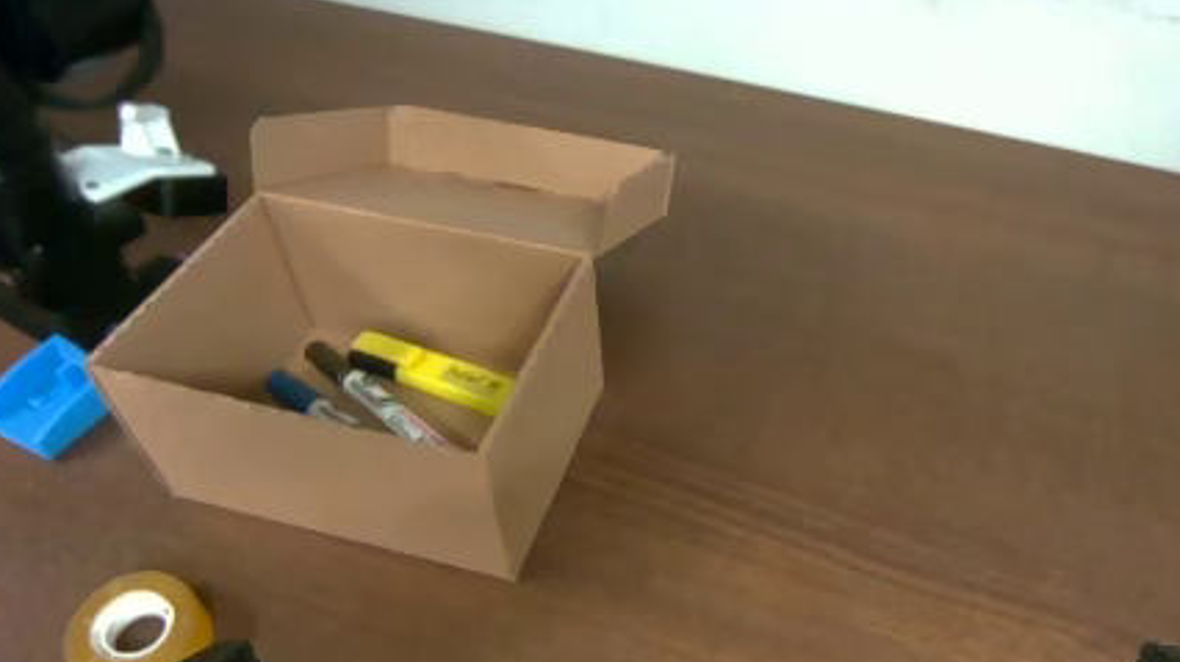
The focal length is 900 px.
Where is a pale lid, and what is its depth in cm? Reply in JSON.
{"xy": [533, 184], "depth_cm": 58.1}
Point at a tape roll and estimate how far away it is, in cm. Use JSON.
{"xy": [139, 627], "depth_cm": 41.5}
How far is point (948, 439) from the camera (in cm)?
50.4
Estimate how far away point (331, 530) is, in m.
0.45
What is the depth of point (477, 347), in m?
0.52
